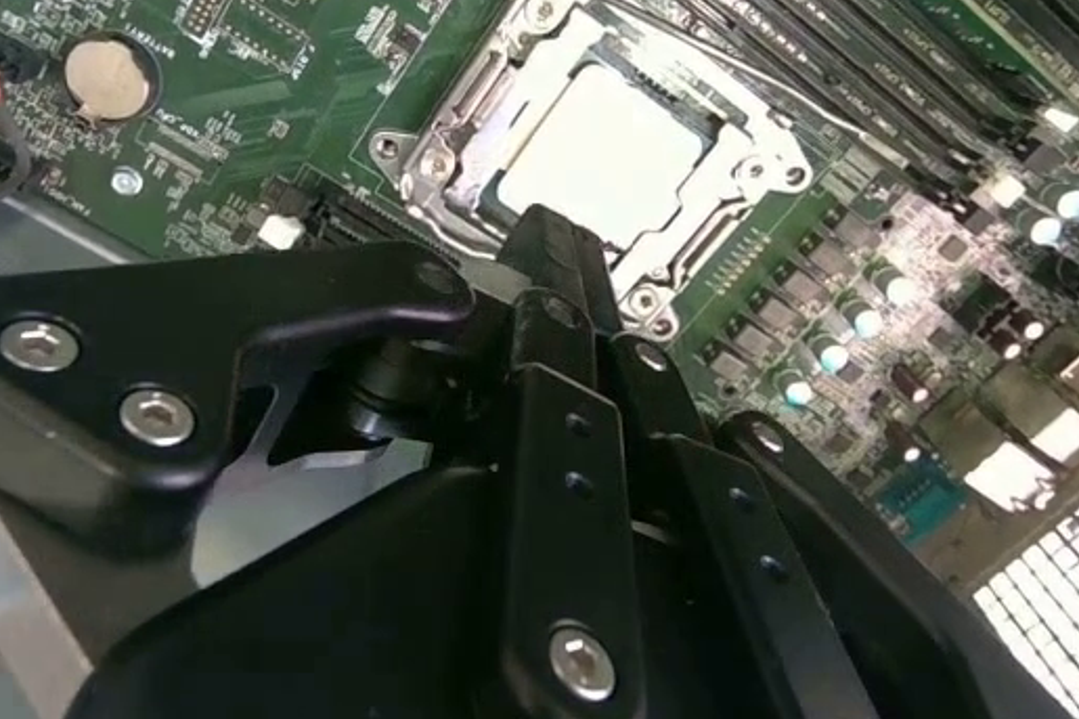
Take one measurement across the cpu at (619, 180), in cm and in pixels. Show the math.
Real span ≈ 4.3 cm
Opposite edges: (542, 123), (668, 217)
Span in pixels = √((668 − 542)² + (217 − 123)²) = 157 px
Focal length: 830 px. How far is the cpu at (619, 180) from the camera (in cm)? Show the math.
Distance from the camera = focal length × real span / span in pixels = 830 × 4.3 / 157 = 22.7 cm
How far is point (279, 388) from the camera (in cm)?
9.3
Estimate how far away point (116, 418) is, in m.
0.069
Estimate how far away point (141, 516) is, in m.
0.067
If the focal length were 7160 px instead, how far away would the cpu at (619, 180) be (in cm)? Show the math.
Distance from the camera = focal length × real span / span in pixels = 7160 × 4.3 / 157 = 196.1 cm
